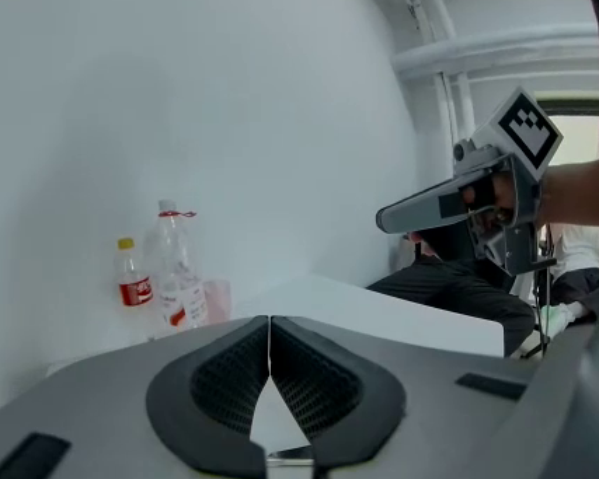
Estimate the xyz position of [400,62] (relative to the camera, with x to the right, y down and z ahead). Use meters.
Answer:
(0.875, -1.392, 1.315)

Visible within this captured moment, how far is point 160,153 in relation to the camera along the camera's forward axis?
35.6cm

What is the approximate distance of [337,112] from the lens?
0.80 metres

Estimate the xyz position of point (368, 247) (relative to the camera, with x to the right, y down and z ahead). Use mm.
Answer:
(379, 46, 1168)

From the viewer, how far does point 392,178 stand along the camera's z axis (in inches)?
52.93

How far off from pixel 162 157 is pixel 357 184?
0.84m

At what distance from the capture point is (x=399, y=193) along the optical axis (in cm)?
148.9

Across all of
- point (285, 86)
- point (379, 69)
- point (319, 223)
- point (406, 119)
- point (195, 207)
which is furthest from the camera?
point (406, 119)

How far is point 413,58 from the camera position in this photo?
1.24 meters

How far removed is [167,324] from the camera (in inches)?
14.10

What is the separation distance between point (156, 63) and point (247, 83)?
248mm

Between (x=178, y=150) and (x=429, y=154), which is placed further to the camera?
(x=429, y=154)

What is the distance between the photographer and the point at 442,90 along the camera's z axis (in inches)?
55.81

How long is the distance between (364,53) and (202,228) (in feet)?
4.35

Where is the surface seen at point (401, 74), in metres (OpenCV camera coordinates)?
(0.955, -1.404, 1.478)

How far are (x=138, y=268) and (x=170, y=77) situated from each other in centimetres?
41.9

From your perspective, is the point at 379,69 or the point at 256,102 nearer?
the point at 256,102

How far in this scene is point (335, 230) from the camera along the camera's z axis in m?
0.89

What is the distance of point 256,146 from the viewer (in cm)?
53.3

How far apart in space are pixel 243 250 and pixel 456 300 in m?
1.05

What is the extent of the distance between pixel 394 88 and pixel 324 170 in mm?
1264

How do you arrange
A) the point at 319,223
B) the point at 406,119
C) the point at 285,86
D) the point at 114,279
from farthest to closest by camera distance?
the point at 406,119 > the point at 319,223 > the point at 285,86 > the point at 114,279

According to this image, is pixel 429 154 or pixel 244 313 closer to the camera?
pixel 244 313
